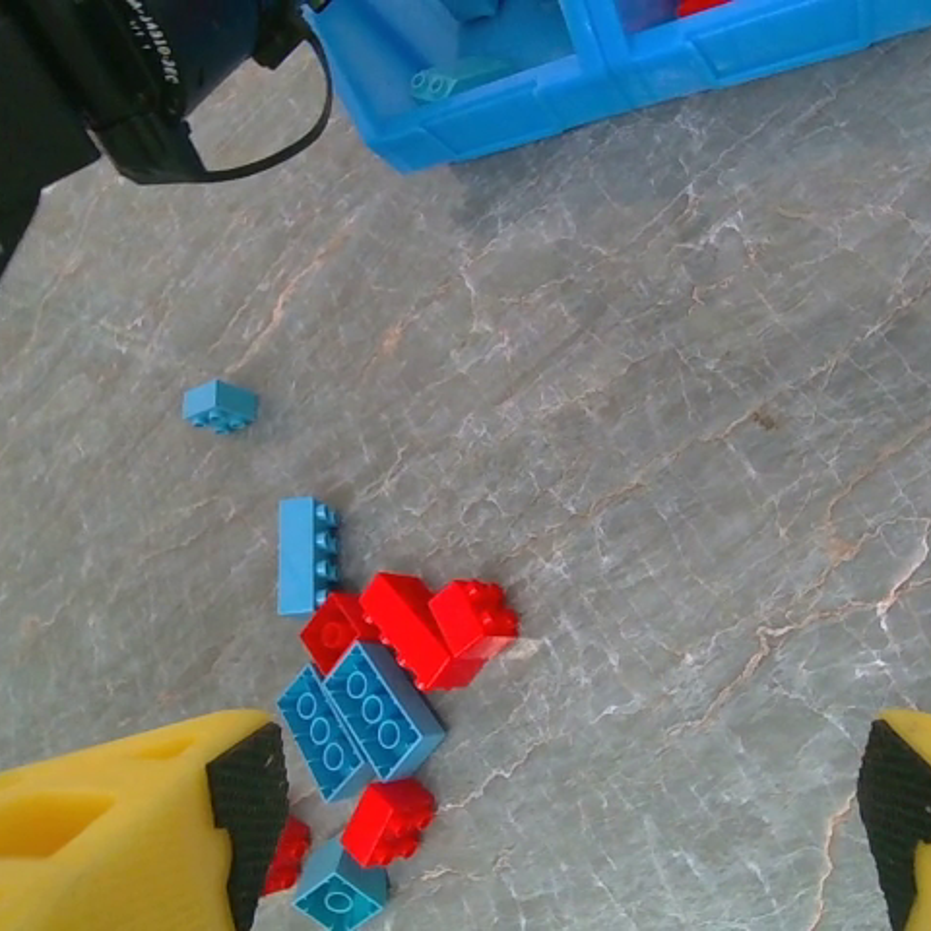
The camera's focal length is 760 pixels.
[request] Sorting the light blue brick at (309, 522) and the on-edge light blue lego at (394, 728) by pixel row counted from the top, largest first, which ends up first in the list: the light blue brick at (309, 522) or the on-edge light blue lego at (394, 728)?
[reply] the on-edge light blue lego
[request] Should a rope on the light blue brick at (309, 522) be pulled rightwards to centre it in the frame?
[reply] yes
